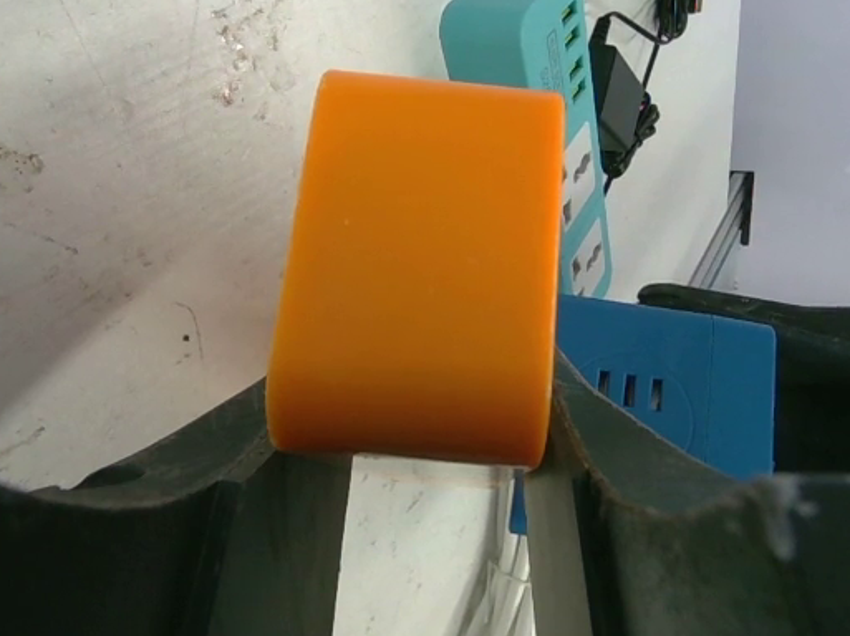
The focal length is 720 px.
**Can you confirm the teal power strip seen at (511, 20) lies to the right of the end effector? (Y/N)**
Y

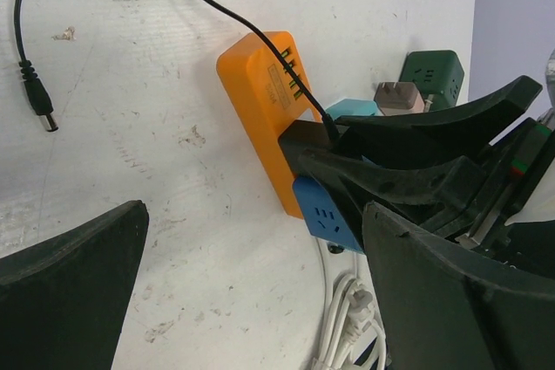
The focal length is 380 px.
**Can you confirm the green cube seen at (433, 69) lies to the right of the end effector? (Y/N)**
Y

